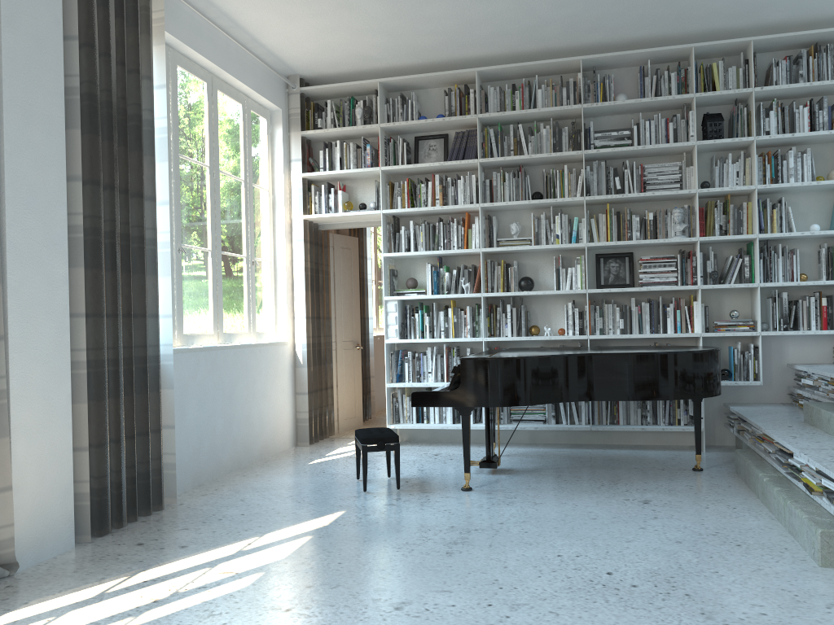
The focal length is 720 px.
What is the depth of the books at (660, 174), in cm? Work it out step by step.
Edge pixels: (645, 174), (680, 174)
Actual size ≈ 28.0 cm
Size in pixels = 680 - 645 = 35 px
Distance = focal length × actual size / size in pixels = 720 × 28.0 / 35 = 576.0 cm
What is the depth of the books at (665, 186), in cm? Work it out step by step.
Edge pixels: (645, 187), (680, 185)
Actual size ≈ 28.4 cm
Size in pixels = √((680 - 645)² + (187 - 185)²) = 35 px
Distance = focal length × actual size / size in pixels = 720 × 28.4 / 35 = 584.2 cm
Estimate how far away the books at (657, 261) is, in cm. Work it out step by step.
Edge pixels: (638, 261), (676, 260)
Actual size ≈ 30.3 cm
Size in pixels = √((676 - 638)² + (261 - 260)²) = 38 px
Distance = focal length × actual size / size in pixels = 720 × 30.3 / 38 = 574.1 cm
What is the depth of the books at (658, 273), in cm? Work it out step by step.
Edge pixels: (639, 273), (677, 273)
Actual size ≈ 30.7 cm
Size in pixels = 677 - 639 = 38 px
Distance = focal length × actual size / size in pixels = 720 × 30.7 / 38 = 581.7 cm
